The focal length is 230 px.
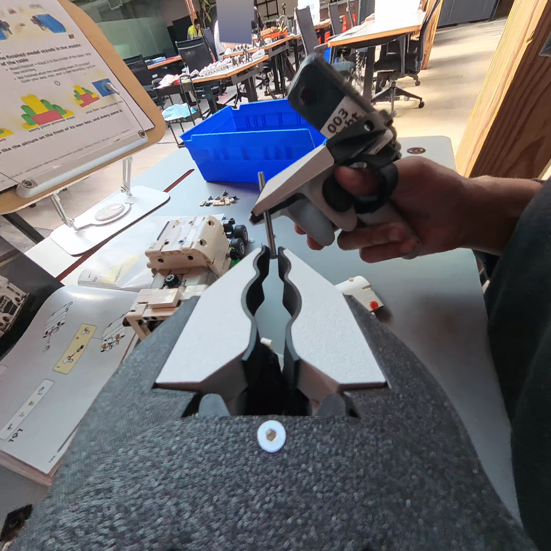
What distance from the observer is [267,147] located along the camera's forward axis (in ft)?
1.387

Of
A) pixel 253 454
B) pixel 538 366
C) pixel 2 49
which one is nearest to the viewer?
pixel 253 454

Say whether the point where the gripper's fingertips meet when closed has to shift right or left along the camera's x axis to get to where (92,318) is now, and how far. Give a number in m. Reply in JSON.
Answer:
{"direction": "left", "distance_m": 0.230}

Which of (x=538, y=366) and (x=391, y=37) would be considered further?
(x=391, y=37)

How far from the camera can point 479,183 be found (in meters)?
0.196

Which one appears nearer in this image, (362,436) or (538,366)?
(362,436)

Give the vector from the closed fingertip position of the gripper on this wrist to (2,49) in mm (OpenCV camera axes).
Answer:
(-384, -304, 173)

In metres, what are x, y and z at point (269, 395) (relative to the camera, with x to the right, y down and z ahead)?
(-0.005, 0.100, 0.193)

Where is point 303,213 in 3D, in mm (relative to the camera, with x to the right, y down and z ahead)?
(22, -49, 183)

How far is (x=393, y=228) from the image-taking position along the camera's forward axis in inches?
7.54

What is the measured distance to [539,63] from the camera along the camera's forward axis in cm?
47.4

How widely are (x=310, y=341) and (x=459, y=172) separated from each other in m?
0.924

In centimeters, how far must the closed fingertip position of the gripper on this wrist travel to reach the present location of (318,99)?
16.8

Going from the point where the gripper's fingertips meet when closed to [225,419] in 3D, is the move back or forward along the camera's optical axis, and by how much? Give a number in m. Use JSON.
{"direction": "back", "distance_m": 0.100}

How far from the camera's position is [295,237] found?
357 mm

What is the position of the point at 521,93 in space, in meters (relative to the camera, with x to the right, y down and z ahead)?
(0.543, -0.402, 0.510)

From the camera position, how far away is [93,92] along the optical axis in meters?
0.388

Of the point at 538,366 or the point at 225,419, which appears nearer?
the point at 225,419

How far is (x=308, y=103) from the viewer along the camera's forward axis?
221mm

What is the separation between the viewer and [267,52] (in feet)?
10.841

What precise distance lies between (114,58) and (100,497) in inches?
24.43

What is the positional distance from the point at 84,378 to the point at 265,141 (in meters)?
0.431

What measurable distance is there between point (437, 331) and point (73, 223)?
0.648m

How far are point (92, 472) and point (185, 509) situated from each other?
23 mm

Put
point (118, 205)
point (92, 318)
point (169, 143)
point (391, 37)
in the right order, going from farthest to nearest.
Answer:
point (169, 143)
point (391, 37)
point (118, 205)
point (92, 318)

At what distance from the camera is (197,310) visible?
8.9 cm

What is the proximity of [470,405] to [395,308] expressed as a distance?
0.098m
